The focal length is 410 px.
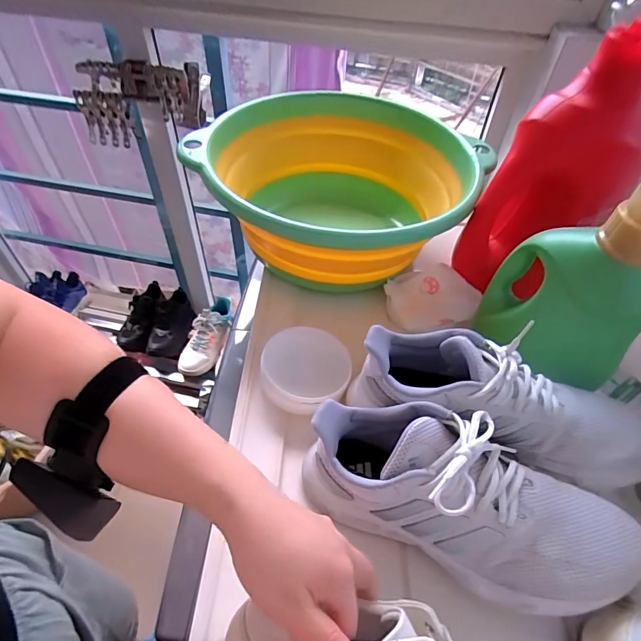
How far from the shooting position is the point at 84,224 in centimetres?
232.1

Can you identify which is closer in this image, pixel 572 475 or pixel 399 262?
pixel 572 475

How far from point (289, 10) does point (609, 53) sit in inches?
23.76

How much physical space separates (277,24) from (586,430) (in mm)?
856

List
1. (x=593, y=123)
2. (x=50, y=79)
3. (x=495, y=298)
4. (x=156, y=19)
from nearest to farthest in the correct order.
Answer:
1. (x=593, y=123)
2. (x=495, y=298)
3. (x=156, y=19)
4. (x=50, y=79)

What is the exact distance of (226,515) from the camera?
23.9 centimetres

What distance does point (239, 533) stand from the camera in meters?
0.24

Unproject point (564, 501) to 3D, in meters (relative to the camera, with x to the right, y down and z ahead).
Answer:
(0.193, 0.145, 0.321)

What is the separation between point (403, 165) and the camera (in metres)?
0.70

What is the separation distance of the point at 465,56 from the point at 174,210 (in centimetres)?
86.8

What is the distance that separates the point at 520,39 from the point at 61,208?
7.424 feet

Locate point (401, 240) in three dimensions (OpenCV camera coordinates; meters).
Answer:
(0.087, -0.084, 0.467)

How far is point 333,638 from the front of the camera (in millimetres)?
225

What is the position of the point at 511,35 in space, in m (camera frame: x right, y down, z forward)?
(0.328, -0.484, 0.779)

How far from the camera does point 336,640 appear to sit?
8.84 inches

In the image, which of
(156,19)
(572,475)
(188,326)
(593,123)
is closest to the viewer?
(572,475)

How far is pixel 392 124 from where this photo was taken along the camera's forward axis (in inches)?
27.85

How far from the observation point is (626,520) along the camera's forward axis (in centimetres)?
31.7

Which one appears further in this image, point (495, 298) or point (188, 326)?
point (188, 326)

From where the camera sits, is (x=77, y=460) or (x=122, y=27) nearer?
(x=77, y=460)

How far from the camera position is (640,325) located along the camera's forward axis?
1.205 feet

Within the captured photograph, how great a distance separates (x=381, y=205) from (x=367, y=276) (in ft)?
0.75

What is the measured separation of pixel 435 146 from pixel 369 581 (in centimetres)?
61.6
